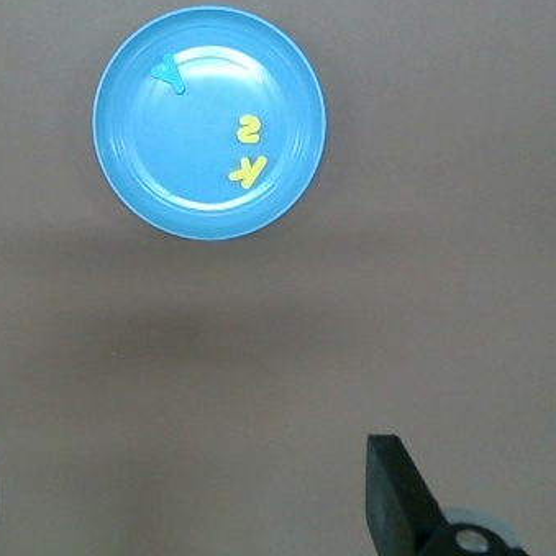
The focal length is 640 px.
Let's figure out how wide the blue plate located at (207, 110) is.
I'd say 19.6 centimeters.
camera to the blue plate located at (207, 110) distance pls
It's 55.4 centimeters away.
